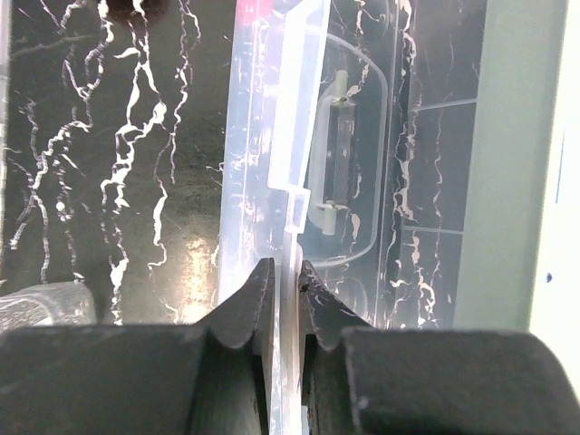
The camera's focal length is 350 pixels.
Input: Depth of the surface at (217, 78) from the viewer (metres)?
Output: approx. 0.349 metres
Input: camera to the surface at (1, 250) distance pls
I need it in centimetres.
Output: approx. 33.5 centimetres
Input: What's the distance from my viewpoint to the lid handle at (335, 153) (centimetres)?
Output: approx. 33.6 centimetres
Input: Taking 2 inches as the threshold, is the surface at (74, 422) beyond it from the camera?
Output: no
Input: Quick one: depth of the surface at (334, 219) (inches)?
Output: approx. 12.4 inches
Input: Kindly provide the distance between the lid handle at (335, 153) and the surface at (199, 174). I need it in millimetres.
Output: approx. 135 millimetres
